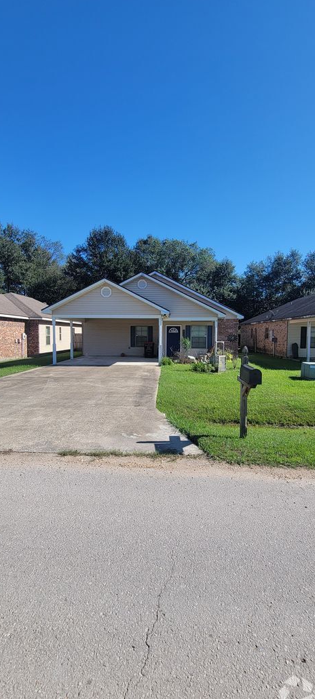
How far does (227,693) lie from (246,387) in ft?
13.3

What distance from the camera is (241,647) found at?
1.95 metres

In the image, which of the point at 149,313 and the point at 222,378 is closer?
the point at 222,378

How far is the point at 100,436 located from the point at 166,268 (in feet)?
117

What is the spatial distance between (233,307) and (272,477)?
35929 mm

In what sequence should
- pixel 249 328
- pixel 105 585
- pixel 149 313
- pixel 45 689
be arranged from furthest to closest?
pixel 249 328
pixel 149 313
pixel 105 585
pixel 45 689

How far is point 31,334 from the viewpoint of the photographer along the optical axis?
24459 millimetres

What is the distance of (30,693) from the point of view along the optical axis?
5.54 ft

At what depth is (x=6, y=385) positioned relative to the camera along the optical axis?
1126cm

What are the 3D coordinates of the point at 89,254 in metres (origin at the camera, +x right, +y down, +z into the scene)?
(-7.19, -10.06, 37.76)

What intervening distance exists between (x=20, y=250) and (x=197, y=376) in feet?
115

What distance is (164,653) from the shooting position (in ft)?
6.25

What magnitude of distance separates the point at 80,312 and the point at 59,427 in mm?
11867

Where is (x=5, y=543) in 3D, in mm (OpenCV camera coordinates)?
(-1229, 1576, 2887)

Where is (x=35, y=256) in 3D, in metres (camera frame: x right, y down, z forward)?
(-15.53, -11.90, 45.63)

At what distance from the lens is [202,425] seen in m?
6.54

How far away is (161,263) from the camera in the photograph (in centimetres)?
3955

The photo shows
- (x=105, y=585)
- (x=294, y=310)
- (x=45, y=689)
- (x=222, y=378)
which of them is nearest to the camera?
(x=45, y=689)

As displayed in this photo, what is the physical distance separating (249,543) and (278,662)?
1.05 meters

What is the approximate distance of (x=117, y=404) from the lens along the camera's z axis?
8.44 meters

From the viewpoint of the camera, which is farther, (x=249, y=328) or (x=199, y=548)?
(x=249, y=328)

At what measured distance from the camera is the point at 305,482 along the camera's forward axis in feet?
13.7

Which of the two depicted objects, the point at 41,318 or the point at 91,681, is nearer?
the point at 91,681
